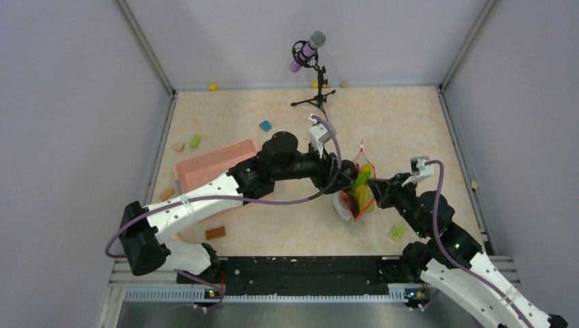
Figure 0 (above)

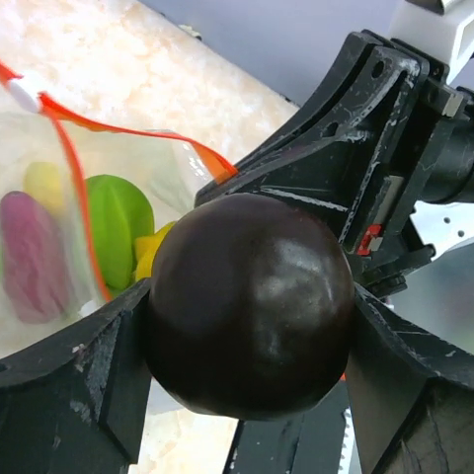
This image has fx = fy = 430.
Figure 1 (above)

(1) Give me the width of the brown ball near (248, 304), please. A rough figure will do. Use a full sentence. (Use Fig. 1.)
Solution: For the brown ball near (248, 304), the width is 5cm.
